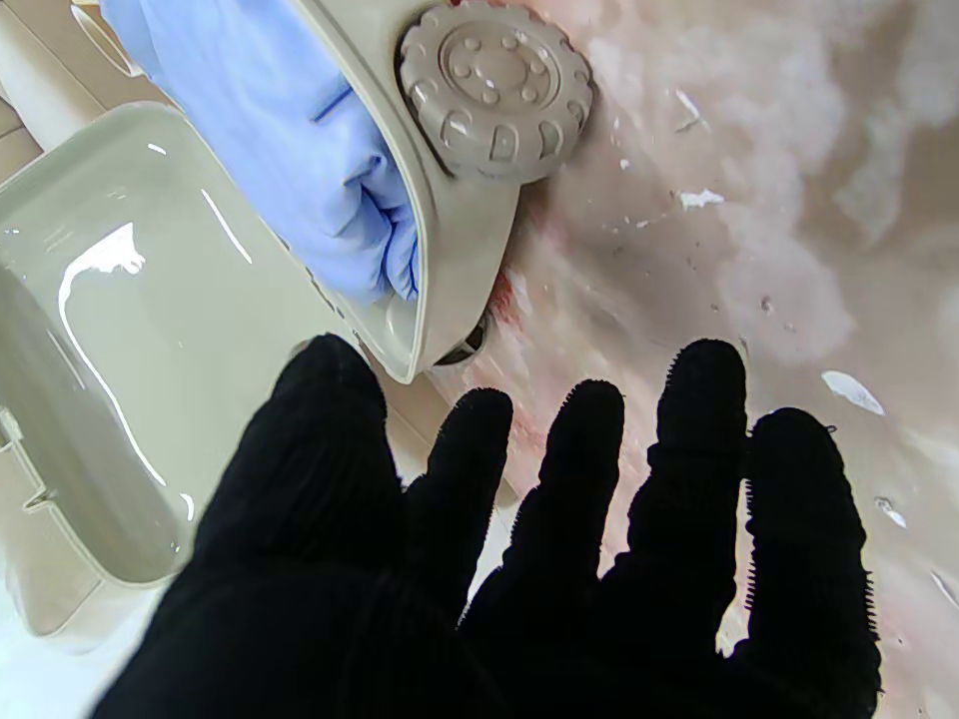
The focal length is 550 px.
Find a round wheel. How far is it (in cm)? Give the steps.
Location: (496, 90)
Opposite edges: (398, 79), (593, 104)
Apparent span = √((593 − 398)² + (104 − 79)²) = 197 px
Actual span ≈ 5.7 cm
Distance from the camera = focal length × actual span / apparent span = 550 × 5.7 / 197 = 15.9 cm
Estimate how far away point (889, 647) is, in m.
0.197
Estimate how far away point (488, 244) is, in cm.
20.3
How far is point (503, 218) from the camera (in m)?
0.194
